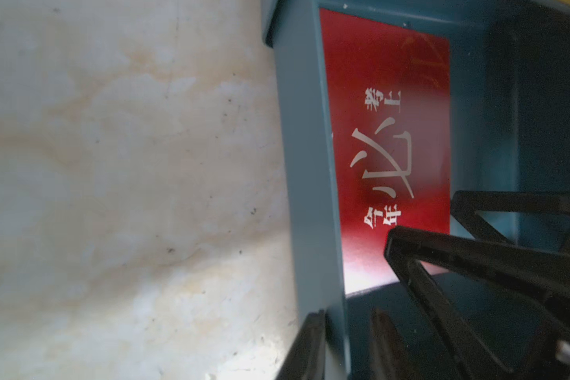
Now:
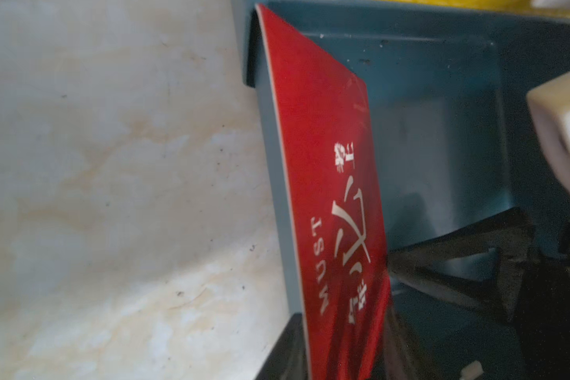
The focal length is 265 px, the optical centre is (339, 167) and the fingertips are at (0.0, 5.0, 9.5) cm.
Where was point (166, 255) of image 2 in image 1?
[159, 207]
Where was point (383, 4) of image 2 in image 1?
out of view
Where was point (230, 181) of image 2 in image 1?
[236, 136]
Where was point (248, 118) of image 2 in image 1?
[261, 71]
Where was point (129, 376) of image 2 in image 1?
[107, 334]
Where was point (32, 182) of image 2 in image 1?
[11, 103]
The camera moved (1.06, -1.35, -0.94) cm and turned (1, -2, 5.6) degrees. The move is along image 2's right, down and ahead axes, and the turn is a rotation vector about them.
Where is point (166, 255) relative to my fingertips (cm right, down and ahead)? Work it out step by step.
Same point in image 1: (159, 207)
Lens distortion: small, but non-square pixels can throw off triangulation
Depth by eye ≈ 12.0 cm
Right of the camera ≈ -7.9 cm
Down from the camera ≈ 3.7 cm
Offset = (right, down, depth) - fingertips = (-7.9, 3.7, 12.0) - (0.0, 5.0, 9.5) = (-7.9, -1.3, 2.5) cm
Between the fingers? no
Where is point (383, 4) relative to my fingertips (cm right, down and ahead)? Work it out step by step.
Same point in image 1: out of view, so can't triangulate
Depth by eye ≈ 8.4 cm
Right of the camera ≈ 1.4 cm
Down from the camera ≈ -4.8 cm
Offset = (right, down, depth) - fingertips = (1.4, -4.8, 8.4) - (0.0, 5.0, 9.5) = (1.4, -9.8, -1.1) cm
Between the fingers? no
